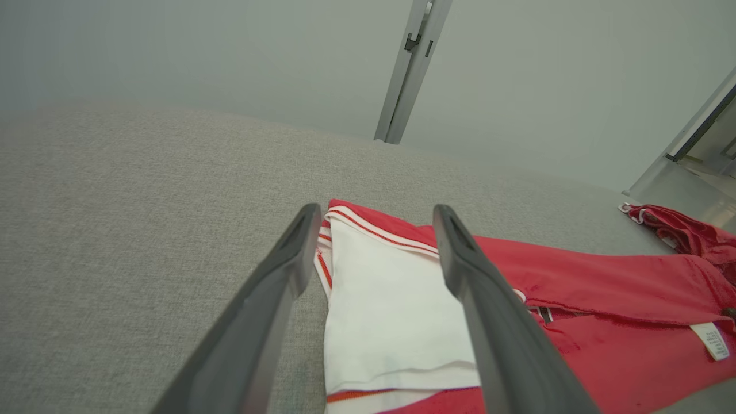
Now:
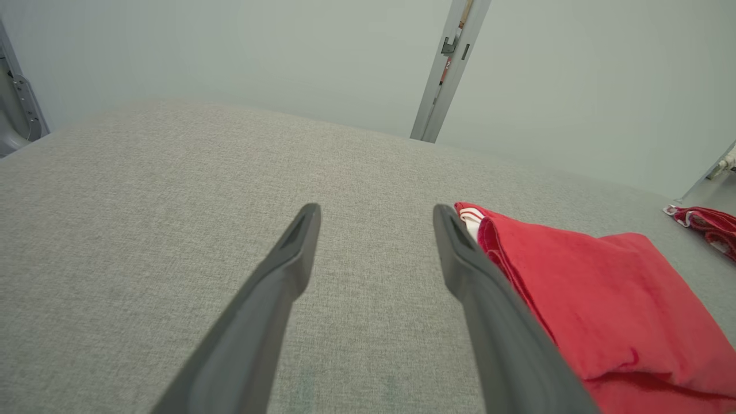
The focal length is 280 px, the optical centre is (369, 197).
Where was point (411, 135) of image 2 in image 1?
[376, 136]
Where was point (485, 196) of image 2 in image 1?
[452, 205]
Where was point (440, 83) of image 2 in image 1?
[404, 81]
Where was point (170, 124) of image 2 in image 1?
[94, 132]
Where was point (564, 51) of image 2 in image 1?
[524, 50]
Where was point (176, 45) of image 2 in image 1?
[110, 36]
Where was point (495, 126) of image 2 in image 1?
[459, 125]
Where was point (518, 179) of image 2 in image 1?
[484, 183]
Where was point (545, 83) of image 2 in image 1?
[506, 82]
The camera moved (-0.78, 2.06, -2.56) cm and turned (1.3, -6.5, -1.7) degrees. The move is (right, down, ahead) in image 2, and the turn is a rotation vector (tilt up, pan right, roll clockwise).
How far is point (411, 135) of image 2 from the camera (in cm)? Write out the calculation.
Match in image 1: (376, 136)
Lens distortion: small
With the camera's turn undone = (376, 136) rotated by (-1.3, 6.5, 1.7) degrees = (410, 143)
Shift in y = 143 - 135 = 8 px, too small to triangulate
Estimated depth ≈ 76.1 cm
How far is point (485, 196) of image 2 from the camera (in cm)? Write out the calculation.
Match in image 1: (452, 205)
Lens distortion: small
With the camera's turn undone = (452, 205) rotated by (-1.3, 6.5, 1.7) degrees = (488, 215)
Shift in y = 215 - 196 = 19 px
Pixels from centre = 215 - 197 = 18 px
Depth = (focal length × move down - pixels from centre × move ahead) / shift = (280 × 2.06 - 18 × (-2.56)) / 19 = (576.8 - (-46.08)) / 19 = 622.88 / 19 = 32.8 cm
